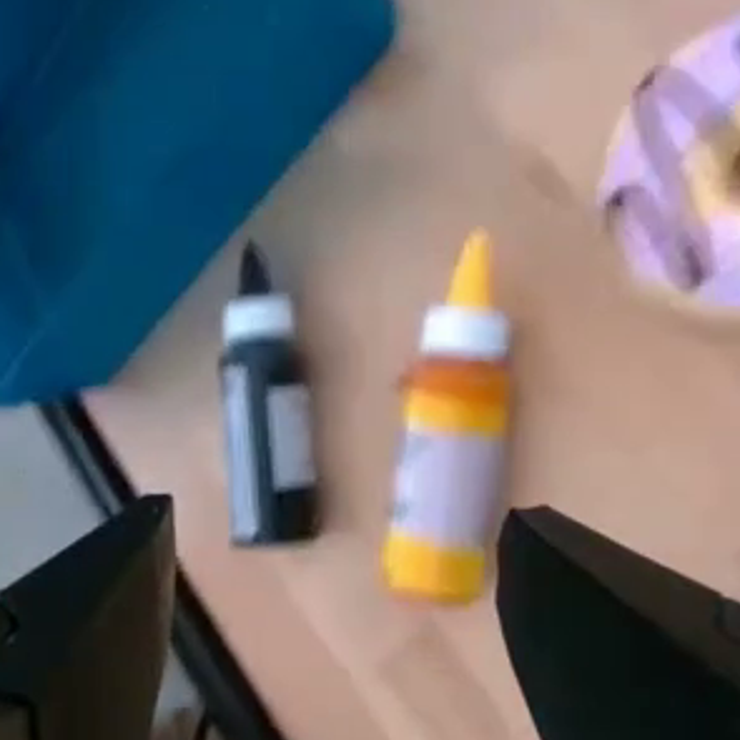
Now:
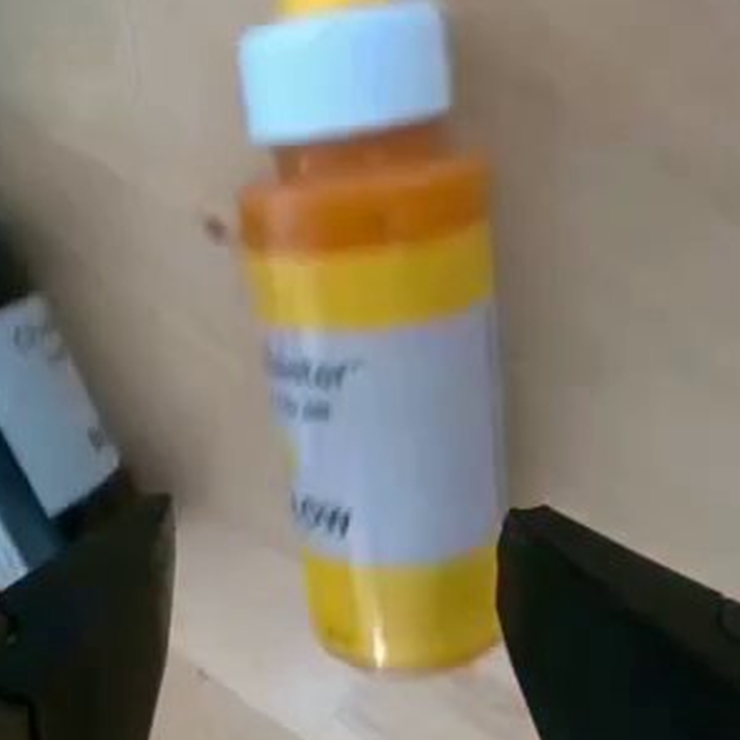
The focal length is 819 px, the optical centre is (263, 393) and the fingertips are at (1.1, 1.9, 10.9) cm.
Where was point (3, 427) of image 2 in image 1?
[271, 442]
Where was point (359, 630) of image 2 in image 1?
[404, 571]
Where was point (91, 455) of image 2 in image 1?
[303, 469]
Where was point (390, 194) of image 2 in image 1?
[471, 383]
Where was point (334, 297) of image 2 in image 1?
[436, 418]
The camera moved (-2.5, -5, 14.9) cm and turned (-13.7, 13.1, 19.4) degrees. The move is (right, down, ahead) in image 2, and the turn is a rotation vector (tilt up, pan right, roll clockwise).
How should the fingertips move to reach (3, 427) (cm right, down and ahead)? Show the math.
In image 1: (271, 442)
Lens distortion: small
Without the rotation = (271, 442) rotated by (13.7, -13.1, -19.4) degrees = (65, 273)
Shift in y = 273 - 427 = -154 px
Pixels from centre = 273 - 393 = -120 px
Depth = (focal length * move down - pixels from centre * move ahead) / shift = (819 * (-5) - (-120) * 14.9) / (-154) = (-4095 - (-1788)) / (-154) = -2307 / (-154) = 15.0 cm
Right of the camera = (x - centre x) * depth / focal length = (3 - 263) * 15.0 / 819 = -4.8 cm
Down from the camera = (y - centre y) * depth / focal length = (427 - 393) * 15.0 / 819 = 0.6 cm
Offset = (right, down, depth) - fingertips = (-4.8, 0.6, 15.0) - (1.1, 1.9, 10.9) = (-5.9, -1.3, 4.1) cm
Between the fingers? no
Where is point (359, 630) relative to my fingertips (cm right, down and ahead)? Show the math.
In image 1: (404, 571)
Lens distortion: small
Without the rotation = (404, 571) rotated by (13.7, -13.1, -19.4) degrees = (234, 350)
Shift in y = 350 - 630 = -280 px
Pixels from centre = 350 - 393 = -43 px
Depth = (focal length * move down - pixels from centre * move ahead) / shift = (819 * (-5) - (-43) * 14.9) / (-280) = (-4095 - (-640.7)) / (-280) = -3454.3 / (-280) = 12.3 cm
Right of the camera = (x - centre x) * depth / focal length = (359 - 263) * 12.3 / 819 = 1.4 cm
Down from the camera = (y - centre y) * depth / focal length = (630 - 393) * 12.3 / 819 = 3.6 cm
Offset = (right, down, depth) - fingertips = (1.4, 3.6, 12.3) - (1.1, 1.9, 10.9) = (0.3, 1.7, 1.4) cm
Between the fingers? no
